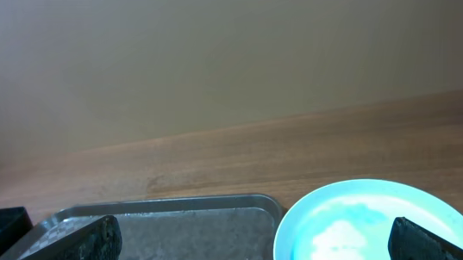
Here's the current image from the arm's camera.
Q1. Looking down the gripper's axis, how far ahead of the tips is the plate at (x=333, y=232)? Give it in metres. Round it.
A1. 0.16 m

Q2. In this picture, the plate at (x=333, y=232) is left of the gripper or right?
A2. right

